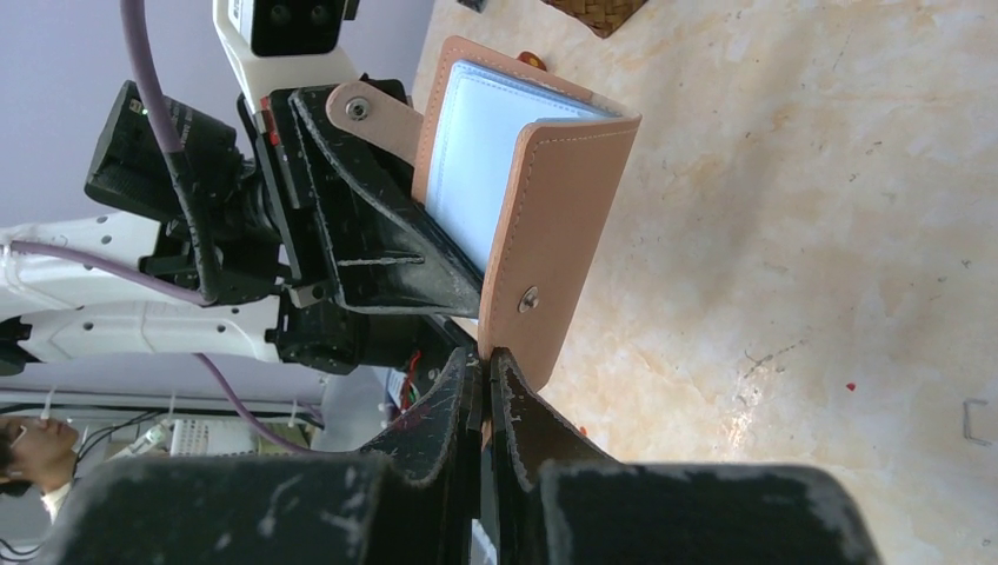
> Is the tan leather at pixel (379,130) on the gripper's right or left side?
left
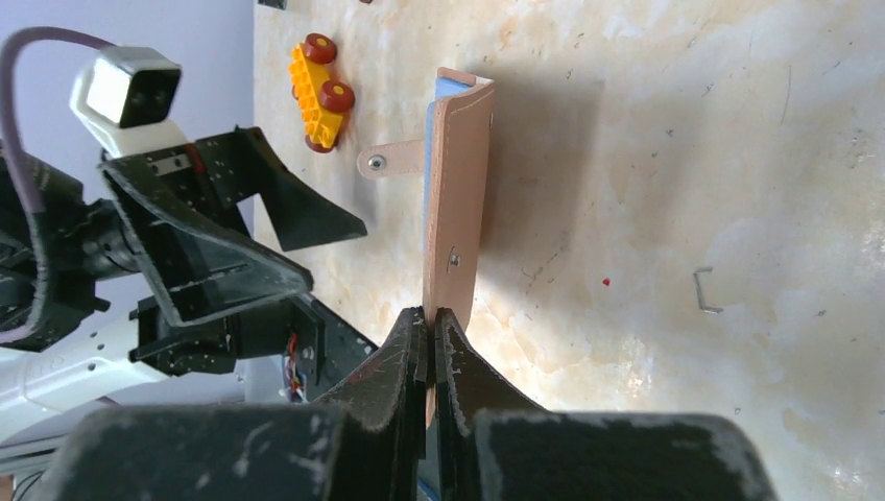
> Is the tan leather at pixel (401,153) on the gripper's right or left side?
left
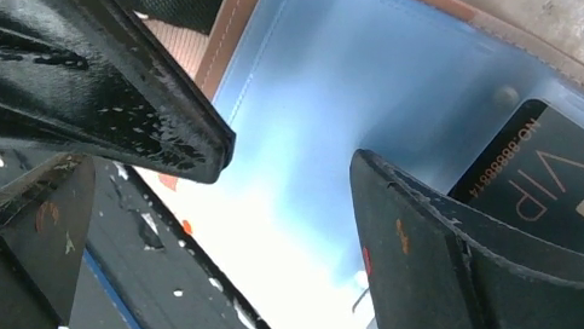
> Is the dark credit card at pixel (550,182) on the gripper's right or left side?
right
